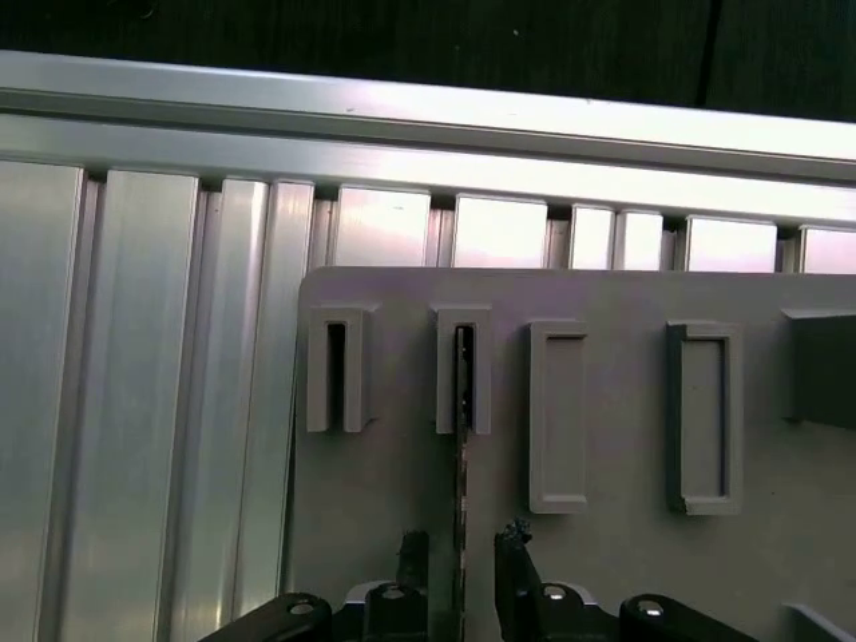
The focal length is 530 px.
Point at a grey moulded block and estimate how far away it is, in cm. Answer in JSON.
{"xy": [702, 348], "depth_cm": 16.3}
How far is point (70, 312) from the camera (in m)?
0.178
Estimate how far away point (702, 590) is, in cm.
17.1
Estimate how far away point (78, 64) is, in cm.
17.8
